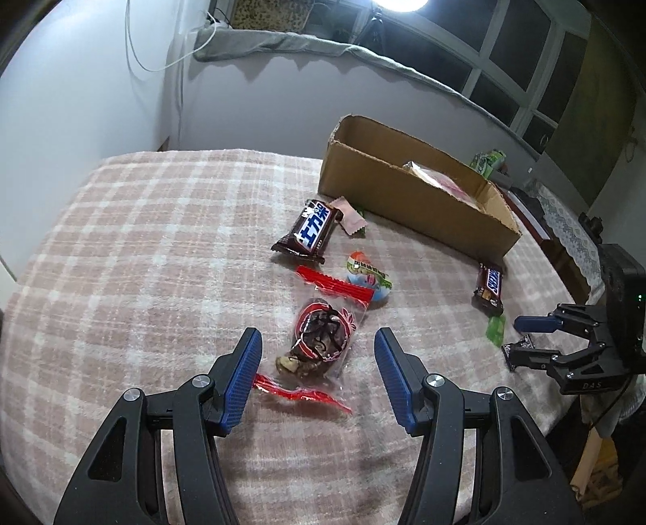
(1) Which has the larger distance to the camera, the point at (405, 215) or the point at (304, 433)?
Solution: the point at (405, 215)
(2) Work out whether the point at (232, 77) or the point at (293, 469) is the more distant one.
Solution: the point at (232, 77)
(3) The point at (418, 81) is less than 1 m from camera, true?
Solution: yes
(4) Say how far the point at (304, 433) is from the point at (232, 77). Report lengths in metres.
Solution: 0.737 m
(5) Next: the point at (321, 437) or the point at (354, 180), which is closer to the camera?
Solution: the point at (321, 437)
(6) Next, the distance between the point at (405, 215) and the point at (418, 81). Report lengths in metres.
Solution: 0.637 m
